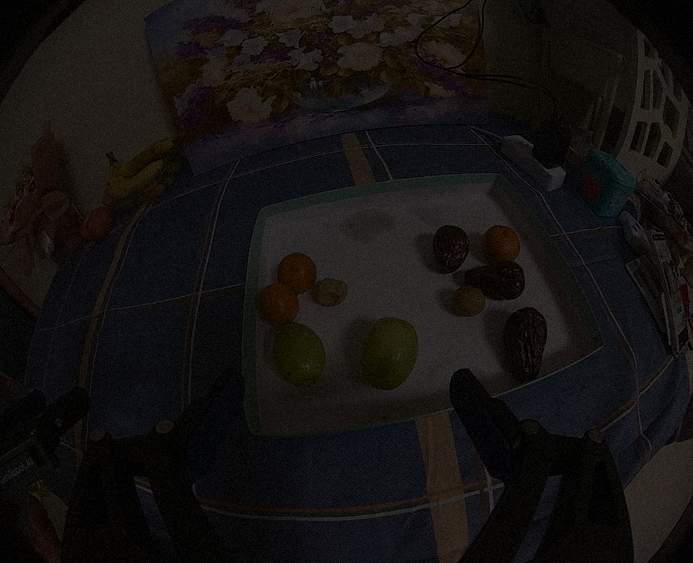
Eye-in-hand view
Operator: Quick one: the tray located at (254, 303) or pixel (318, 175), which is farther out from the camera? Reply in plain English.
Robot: From the camera's viewpoint, the farther of pixel (318, 175) and the tray located at (254, 303) is pixel (318, 175).
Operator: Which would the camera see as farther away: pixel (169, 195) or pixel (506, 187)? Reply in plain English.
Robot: From the camera's viewpoint, the farther of pixel (169, 195) and pixel (506, 187) is pixel (169, 195).
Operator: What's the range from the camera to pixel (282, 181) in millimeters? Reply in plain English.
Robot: In camera coordinates, pixel (282, 181) has a depth of 347 mm.
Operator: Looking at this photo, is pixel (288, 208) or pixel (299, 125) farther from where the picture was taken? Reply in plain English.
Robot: Out of pixel (288, 208) and pixel (299, 125), the one further from the camera is pixel (299, 125).
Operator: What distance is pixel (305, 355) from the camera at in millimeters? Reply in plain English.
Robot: From the look of it, pixel (305, 355) is 179 mm from the camera.
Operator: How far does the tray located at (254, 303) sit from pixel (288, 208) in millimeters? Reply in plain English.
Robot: The Euclidean distance from pixel (288, 208) to the tray located at (254, 303) measures 122 mm.
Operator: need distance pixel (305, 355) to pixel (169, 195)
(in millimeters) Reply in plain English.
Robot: The distance of pixel (305, 355) from pixel (169, 195) is about 456 mm.
